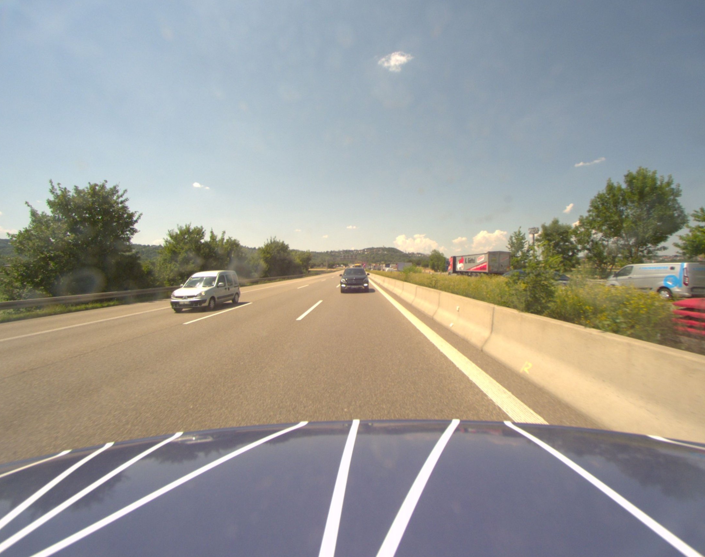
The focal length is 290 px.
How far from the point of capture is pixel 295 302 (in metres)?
15.7

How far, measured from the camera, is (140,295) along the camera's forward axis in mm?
18806

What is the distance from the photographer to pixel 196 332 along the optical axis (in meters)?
8.71

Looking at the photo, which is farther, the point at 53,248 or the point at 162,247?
the point at 162,247

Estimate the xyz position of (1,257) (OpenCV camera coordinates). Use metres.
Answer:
(-17.82, -1.08, 15.16)

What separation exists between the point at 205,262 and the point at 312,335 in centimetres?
2754

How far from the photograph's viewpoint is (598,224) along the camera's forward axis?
97.6ft

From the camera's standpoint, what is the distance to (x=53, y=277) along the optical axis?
16016 mm

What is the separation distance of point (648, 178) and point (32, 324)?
3995cm

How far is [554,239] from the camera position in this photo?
36045 mm

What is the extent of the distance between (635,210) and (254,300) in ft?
105

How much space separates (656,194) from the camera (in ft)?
76.0

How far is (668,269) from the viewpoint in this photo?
1455 centimetres

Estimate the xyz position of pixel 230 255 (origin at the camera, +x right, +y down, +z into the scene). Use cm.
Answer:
(-1652, -317, 3997)

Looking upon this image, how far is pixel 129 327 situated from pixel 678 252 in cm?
3407

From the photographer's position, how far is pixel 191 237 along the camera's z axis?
30332mm

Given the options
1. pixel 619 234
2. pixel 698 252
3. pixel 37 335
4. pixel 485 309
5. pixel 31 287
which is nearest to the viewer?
pixel 485 309

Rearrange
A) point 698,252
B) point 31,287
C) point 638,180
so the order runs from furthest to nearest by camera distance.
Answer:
point 638,180 → point 698,252 → point 31,287

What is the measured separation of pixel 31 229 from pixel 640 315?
2766 centimetres

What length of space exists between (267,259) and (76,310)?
41810 mm

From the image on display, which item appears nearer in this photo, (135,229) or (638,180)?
(135,229)

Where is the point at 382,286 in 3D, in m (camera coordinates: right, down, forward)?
(2.64, 0.75, 26.25)

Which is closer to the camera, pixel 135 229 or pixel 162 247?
pixel 135 229
